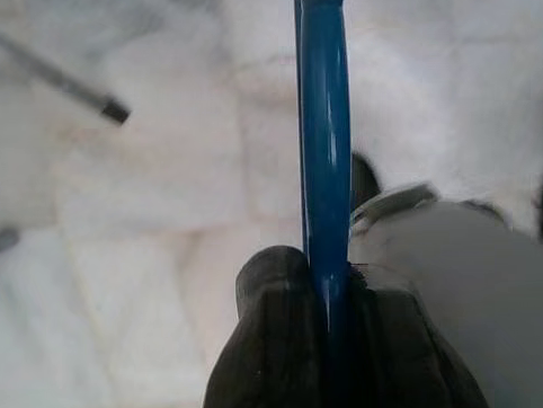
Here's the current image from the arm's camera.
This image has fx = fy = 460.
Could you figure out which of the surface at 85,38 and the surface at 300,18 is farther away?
surface at 85,38

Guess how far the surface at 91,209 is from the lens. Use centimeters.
63.9

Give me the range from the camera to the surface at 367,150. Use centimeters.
60.1

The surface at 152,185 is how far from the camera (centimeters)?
62.8

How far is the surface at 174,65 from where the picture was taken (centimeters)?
60.5

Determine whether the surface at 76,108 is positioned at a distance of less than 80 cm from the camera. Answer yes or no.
Yes

